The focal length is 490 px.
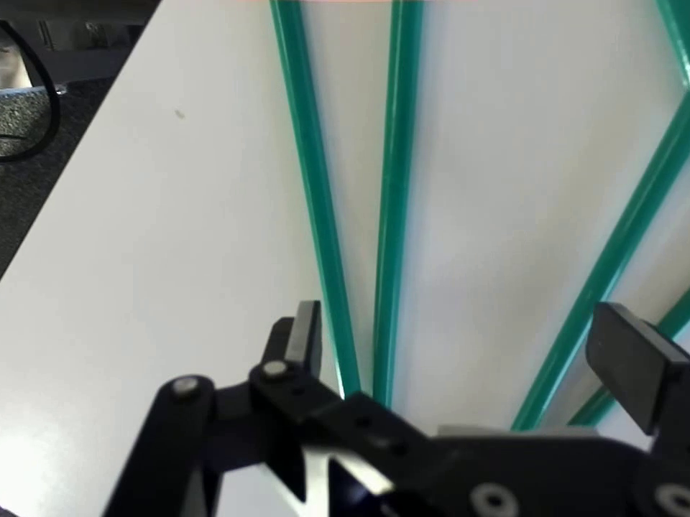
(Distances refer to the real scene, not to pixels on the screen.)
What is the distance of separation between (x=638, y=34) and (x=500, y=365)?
12.1 centimetres

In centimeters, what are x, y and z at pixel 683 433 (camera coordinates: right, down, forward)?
(6.0, 3.1, 8.7)

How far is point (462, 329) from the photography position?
0.188 metres

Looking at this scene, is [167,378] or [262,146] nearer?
[262,146]

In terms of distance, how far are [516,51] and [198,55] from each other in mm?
102

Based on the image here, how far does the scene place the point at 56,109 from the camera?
2.061 feet

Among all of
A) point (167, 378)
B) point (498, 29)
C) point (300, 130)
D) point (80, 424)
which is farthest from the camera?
point (80, 424)

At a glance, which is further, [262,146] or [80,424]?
[80,424]

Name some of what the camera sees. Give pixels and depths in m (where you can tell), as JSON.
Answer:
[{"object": "white table", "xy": [154, 252], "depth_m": 0.201}, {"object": "green hangers", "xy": [397, 179]}]

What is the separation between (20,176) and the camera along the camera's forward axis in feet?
3.568

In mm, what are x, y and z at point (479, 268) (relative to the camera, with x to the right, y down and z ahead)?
(48, 4, 177)

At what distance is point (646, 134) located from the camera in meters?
0.148

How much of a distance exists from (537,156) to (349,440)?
0.114 meters

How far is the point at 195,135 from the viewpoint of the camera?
177mm

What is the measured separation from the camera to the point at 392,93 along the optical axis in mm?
155

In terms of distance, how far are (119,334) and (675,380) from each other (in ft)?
0.684

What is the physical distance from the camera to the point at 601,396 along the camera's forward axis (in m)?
0.185

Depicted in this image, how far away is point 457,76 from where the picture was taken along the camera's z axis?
0.152 m
